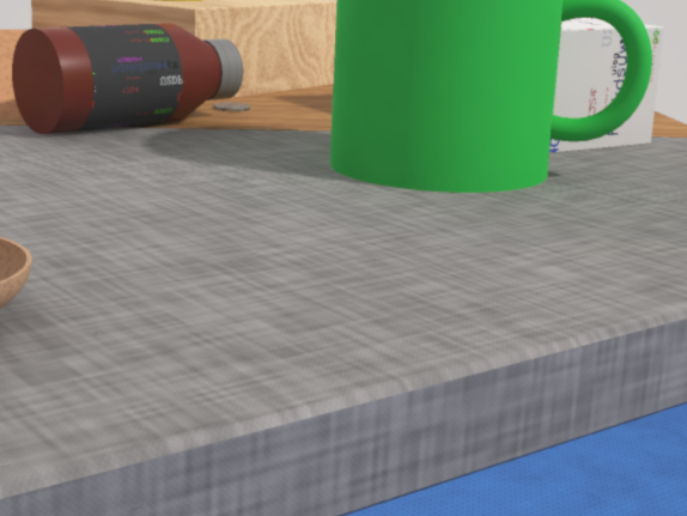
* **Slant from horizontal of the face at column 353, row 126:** 90°
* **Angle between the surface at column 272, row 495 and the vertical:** 0°
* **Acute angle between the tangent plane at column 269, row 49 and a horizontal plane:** 90°
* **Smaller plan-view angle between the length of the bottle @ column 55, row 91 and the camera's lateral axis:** 43°
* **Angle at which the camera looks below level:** 16°
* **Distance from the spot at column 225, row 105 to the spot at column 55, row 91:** 12 cm
